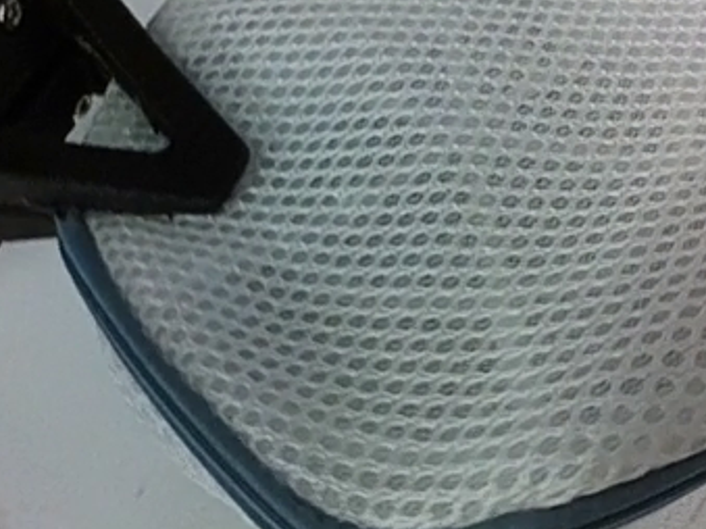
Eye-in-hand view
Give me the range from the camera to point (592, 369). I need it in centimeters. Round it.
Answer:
That's 10 centimeters.
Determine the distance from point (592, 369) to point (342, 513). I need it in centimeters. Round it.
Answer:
Somewhere around 4 centimeters.
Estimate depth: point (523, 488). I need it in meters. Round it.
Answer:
Depth: 0.09 meters.
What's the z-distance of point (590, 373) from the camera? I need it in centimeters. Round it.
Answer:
About 10 centimeters from the camera.
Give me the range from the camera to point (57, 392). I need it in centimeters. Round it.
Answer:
32 centimeters from the camera.
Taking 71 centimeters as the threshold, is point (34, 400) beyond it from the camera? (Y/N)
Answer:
N
